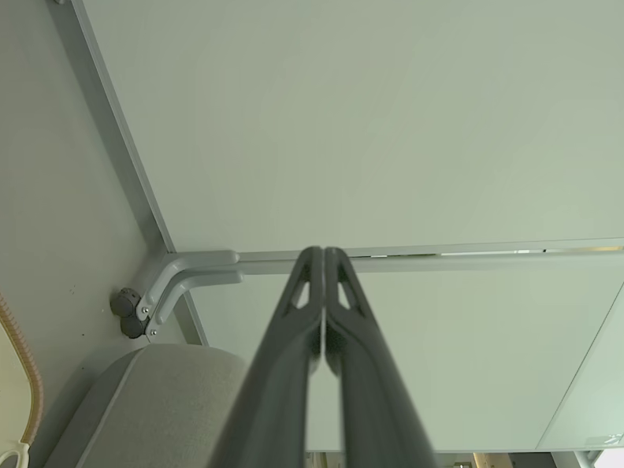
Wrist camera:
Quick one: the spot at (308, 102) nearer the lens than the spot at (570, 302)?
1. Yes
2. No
1
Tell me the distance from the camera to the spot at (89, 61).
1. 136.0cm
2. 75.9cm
2
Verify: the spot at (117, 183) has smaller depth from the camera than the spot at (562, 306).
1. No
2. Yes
2
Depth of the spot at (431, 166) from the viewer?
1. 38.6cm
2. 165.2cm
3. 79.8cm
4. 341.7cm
3
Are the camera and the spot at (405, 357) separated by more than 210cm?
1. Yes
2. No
2
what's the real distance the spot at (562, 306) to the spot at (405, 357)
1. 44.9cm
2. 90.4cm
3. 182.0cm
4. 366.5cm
1
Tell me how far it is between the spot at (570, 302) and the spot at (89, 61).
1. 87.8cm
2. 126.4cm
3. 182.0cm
2
